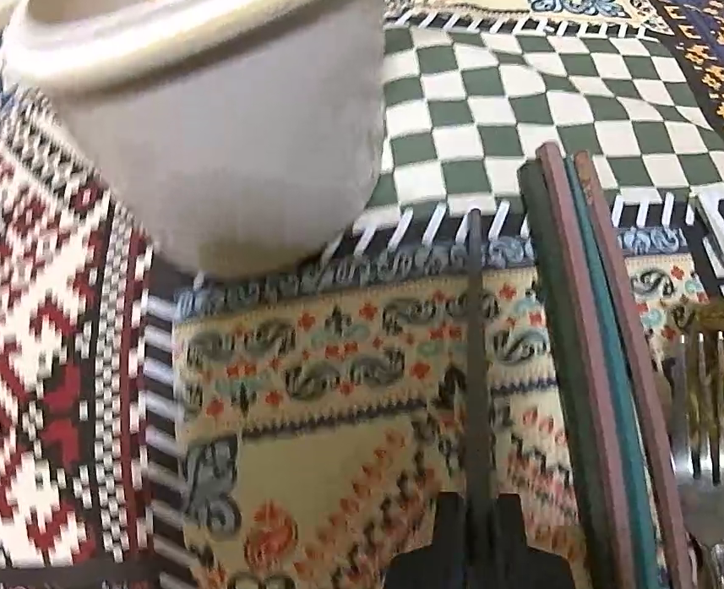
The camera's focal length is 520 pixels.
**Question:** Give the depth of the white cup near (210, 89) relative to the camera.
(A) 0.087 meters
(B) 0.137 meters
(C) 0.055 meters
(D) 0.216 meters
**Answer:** (A) 0.087 meters

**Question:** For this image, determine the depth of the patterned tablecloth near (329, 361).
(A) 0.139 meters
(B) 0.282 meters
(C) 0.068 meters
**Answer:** (A) 0.139 meters

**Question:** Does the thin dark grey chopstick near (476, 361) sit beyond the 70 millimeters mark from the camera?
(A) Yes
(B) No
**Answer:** (A) Yes

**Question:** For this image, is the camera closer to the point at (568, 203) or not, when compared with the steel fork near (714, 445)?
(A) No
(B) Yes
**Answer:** (A) No

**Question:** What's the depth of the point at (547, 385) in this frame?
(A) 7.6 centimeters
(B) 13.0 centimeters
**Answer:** (B) 13.0 centimeters

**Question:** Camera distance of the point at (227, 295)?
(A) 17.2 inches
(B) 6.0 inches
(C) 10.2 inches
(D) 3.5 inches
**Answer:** (B) 6.0 inches

